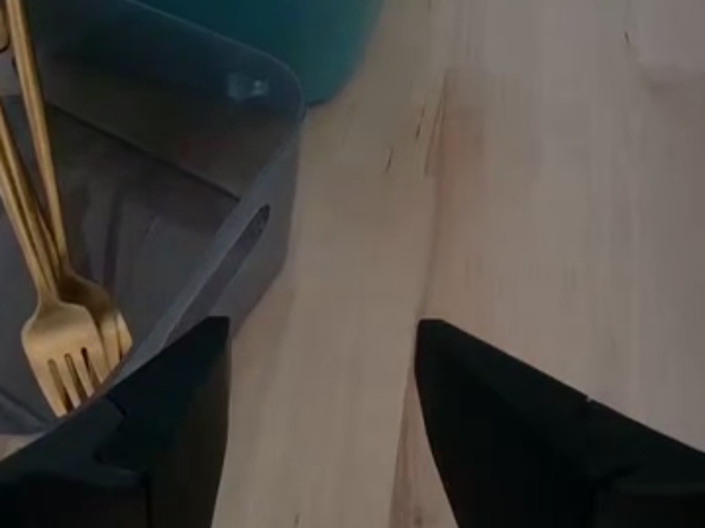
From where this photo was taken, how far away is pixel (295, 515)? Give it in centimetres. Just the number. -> 20.4
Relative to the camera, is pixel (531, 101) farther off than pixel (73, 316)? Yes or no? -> yes
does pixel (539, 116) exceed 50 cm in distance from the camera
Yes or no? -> no
